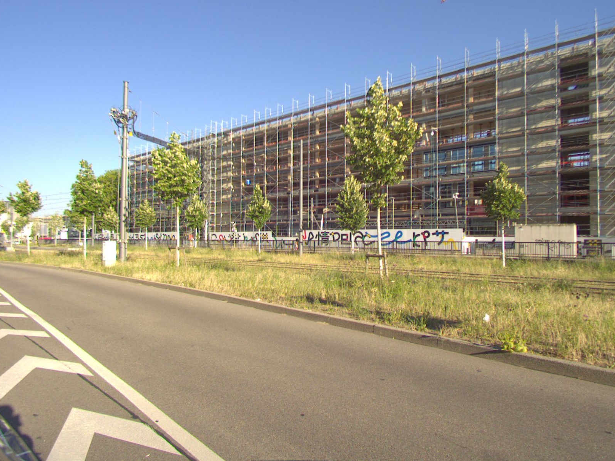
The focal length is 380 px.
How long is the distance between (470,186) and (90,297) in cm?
4184

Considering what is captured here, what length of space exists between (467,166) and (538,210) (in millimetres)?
8426

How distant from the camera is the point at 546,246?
111 feet

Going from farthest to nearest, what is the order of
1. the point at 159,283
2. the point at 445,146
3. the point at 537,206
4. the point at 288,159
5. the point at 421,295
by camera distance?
the point at 288,159, the point at 445,146, the point at 537,206, the point at 159,283, the point at 421,295

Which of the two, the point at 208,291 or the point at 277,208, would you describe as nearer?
the point at 208,291

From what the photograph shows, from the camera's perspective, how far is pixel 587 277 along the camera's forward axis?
58.1 feet

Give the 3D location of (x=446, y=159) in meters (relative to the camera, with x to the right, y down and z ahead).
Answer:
(16.06, -7.99, 44.94)

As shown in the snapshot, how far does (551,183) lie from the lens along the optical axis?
1527 inches

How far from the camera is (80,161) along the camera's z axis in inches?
910

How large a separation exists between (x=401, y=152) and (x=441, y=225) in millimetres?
36345

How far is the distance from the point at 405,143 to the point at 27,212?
3048 centimetres

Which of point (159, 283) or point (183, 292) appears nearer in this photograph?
point (183, 292)

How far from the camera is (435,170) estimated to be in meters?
46.7

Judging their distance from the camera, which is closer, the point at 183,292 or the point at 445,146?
the point at 183,292

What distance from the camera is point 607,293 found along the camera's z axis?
40.5 ft

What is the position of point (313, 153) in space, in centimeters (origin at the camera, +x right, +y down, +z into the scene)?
(84, -1079, 5527)

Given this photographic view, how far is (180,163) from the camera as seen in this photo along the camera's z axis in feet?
53.5

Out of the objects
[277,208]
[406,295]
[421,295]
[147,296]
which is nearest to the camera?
[421,295]

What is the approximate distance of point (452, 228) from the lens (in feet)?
145

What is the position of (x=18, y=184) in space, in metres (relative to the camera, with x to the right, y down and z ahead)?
(-22.39, -3.50, 29.02)

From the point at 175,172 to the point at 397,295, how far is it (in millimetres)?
11731

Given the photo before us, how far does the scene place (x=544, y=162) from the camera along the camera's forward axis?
3911 centimetres

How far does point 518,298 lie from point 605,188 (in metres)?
34.9
